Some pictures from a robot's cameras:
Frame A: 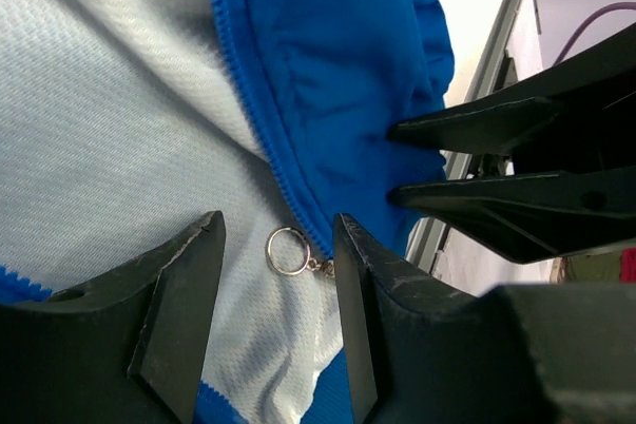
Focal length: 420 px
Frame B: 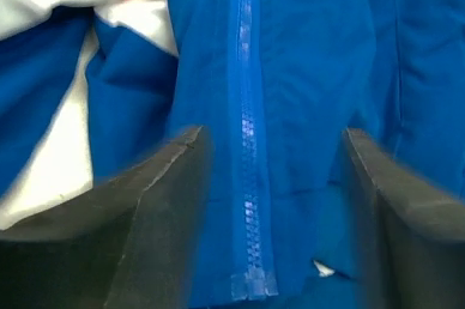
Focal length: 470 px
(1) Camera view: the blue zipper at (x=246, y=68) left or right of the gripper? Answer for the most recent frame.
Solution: left
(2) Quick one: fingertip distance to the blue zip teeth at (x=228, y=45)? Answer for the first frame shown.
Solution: ~0.062m
